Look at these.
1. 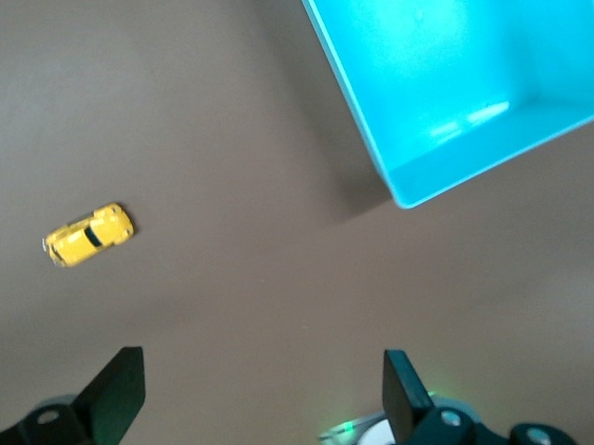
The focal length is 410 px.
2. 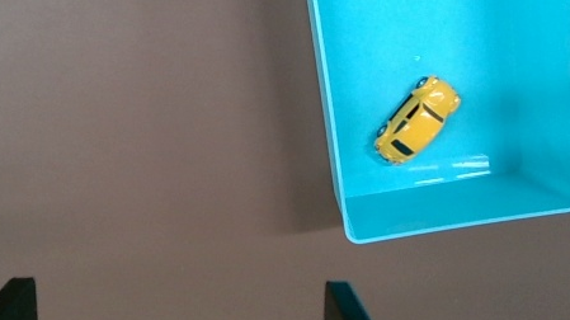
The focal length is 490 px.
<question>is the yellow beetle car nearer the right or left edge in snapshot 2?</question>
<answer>Right.</answer>
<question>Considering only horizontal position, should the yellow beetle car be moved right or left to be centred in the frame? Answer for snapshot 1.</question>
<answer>Right.</answer>
